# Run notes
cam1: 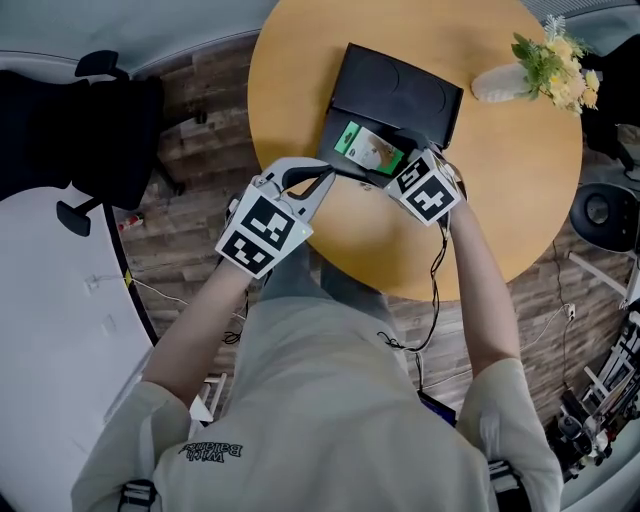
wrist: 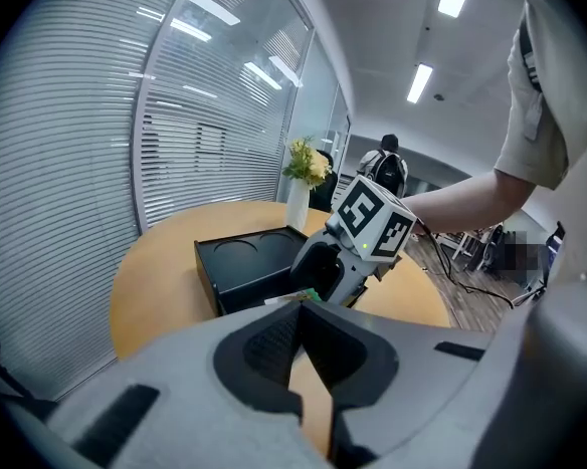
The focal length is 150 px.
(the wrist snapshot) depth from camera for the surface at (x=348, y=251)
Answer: approx. 7.6 in
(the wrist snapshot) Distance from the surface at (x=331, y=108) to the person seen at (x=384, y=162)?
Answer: approx. 50.7 in
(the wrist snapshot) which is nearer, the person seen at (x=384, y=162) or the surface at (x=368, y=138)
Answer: the person seen at (x=384, y=162)
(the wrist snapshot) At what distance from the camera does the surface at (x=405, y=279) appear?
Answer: approx. 16.0 in
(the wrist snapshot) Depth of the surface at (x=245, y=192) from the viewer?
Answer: approx. 40.2 in
